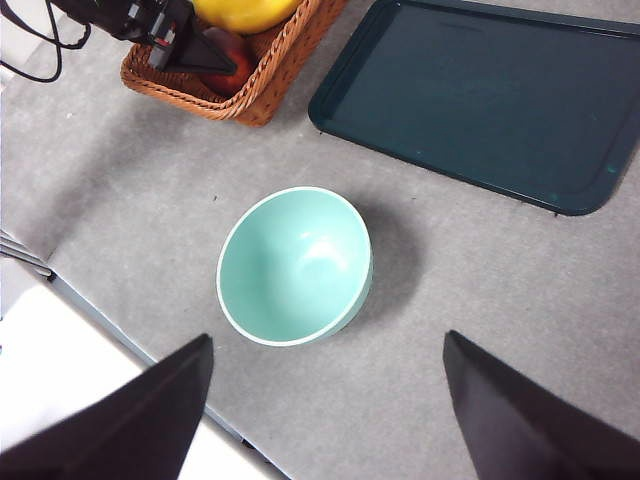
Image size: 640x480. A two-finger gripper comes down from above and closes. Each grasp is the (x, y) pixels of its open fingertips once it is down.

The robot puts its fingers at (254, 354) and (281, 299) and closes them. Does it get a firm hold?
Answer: Yes

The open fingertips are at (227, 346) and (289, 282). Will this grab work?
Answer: Yes

